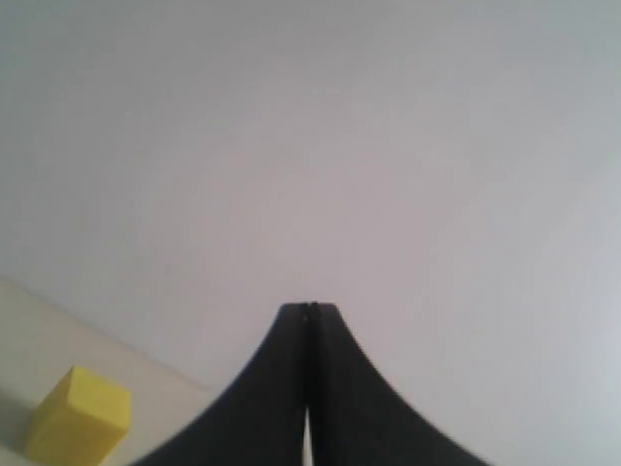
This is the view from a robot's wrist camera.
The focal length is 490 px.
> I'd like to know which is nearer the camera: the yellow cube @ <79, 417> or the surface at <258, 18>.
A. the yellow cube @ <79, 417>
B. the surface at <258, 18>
A
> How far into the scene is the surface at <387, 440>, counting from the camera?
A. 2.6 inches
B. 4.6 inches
A
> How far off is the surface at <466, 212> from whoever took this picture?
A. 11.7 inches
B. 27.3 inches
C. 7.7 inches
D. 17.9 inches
B
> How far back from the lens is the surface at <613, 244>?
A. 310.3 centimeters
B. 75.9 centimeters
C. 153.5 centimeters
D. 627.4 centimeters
B
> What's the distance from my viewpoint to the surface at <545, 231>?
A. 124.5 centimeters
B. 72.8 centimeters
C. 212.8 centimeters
B
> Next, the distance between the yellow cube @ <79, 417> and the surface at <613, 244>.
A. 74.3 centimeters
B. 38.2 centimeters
A
